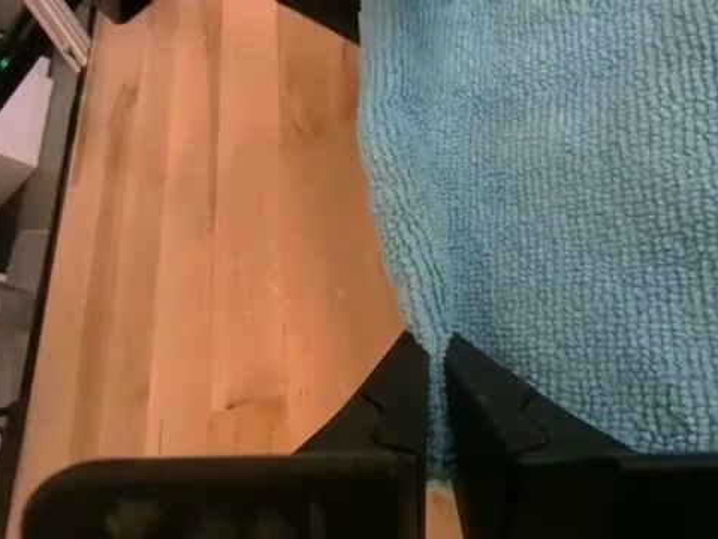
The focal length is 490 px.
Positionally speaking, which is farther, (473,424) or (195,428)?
(195,428)

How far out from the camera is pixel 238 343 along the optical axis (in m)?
0.19

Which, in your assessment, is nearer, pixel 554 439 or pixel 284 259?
pixel 554 439

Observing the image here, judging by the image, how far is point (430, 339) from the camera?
9.7 cm

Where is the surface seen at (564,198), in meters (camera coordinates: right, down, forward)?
(0.047, -0.016, 0.108)

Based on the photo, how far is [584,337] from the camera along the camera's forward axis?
0.10m

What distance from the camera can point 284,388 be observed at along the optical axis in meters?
0.16

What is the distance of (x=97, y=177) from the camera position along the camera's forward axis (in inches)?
13.13

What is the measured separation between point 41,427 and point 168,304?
134 millimetres

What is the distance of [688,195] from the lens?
0.300 feet

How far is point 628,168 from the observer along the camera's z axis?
0.10m

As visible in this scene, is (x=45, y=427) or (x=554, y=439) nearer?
(x=554, y=439)

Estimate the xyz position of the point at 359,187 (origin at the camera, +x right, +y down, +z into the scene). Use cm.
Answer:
(0.1, -2.7, 16.3)

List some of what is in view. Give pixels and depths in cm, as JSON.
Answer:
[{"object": "turquoise towel", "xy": [430, 321], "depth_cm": 10.0}]

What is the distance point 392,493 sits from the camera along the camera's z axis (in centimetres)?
3.5

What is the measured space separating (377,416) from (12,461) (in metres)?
0.32

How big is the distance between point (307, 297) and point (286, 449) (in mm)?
50

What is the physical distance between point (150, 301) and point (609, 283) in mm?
209
